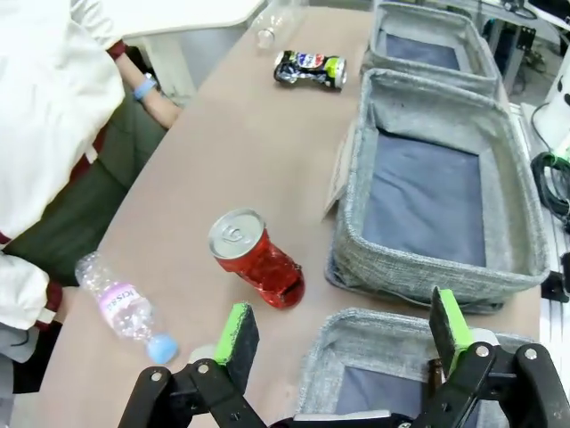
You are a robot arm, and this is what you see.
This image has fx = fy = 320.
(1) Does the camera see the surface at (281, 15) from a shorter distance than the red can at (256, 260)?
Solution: No
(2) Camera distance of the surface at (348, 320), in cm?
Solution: 25.9 centimeters
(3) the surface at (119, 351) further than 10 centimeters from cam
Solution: Yes
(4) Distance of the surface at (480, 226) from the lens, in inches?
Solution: 14.3 inches
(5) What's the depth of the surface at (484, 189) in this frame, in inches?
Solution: 15.3 inches
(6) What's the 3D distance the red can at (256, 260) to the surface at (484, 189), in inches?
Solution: 13.2 inches
